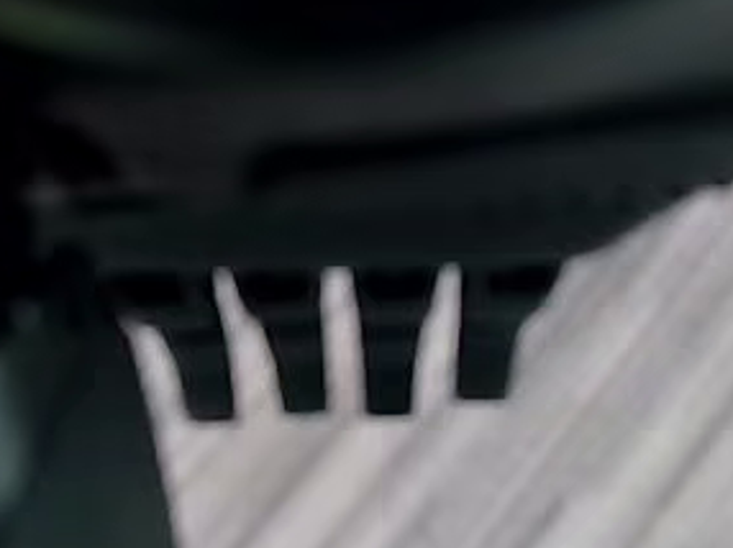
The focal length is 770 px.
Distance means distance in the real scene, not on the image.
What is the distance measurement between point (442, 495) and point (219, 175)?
1.974 feet

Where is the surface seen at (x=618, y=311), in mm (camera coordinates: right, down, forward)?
(225, 34, 690)

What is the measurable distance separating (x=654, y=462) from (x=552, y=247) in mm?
611

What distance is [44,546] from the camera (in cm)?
7.2

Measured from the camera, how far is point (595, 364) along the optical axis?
2.193 ft

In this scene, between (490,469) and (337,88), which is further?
(490,469)

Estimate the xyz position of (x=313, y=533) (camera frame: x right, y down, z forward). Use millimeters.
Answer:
(-46, 220, 627)

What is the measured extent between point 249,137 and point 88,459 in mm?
41

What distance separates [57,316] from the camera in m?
0.07

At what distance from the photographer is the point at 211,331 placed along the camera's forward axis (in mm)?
119

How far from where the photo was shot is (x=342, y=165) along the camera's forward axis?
63 millimetres

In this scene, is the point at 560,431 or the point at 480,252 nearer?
the point at 480,252

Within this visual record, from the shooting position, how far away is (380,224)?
0.07 metres

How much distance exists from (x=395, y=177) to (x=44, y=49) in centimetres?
2.7

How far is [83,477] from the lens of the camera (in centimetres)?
7.8

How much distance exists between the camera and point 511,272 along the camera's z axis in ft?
0.34

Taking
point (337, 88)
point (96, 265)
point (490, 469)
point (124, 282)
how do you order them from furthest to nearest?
point (490, 469) > point (124, 282) > point (96, 265) > point (337, 88)

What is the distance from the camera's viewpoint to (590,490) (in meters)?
0.62

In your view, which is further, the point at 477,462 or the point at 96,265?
the point at 477,462

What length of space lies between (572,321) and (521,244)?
0.64 meters

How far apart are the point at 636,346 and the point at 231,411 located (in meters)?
0.60

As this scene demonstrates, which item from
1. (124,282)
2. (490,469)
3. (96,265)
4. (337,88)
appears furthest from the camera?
(490,469)

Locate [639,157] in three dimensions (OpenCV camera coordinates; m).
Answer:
(0.022, -0.009, 0.063)
